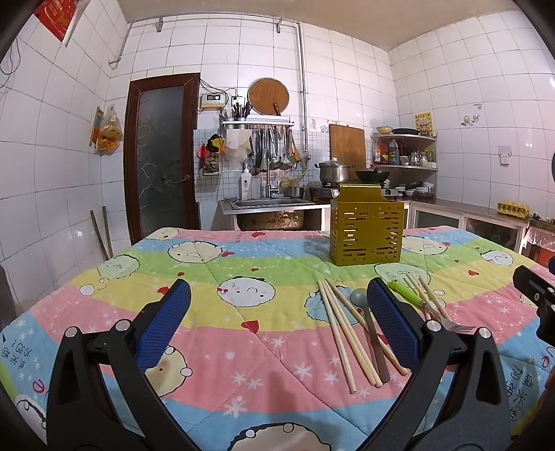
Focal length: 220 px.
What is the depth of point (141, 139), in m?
1.443
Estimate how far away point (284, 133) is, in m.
1.736
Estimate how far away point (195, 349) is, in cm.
19.4
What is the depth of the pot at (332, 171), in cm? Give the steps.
Physical span ≈ 24.1 cm
Edge pixels: (319, 172), (350, 168)
Span in the image = sqrt((350 - 319)^2 + (172 - 168)^2) = 31 px
Depth = focal length * physical span / span in the image = 220 * 24.1 / 31 = 171.0 cm
